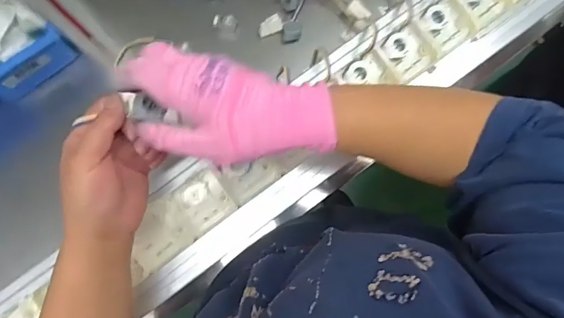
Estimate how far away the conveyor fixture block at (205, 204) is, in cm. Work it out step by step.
Edge pixels: (182, 219), (224, 189)
Real span ≈ 5.0 cm
Apparent span = √((224 − 182)² + (219 − 189)²) = 52 px
Focal length ≈ 420 px
Depth = focal length × real span / apparent span = 420 × 5.0 / 52 = 40.4 cm
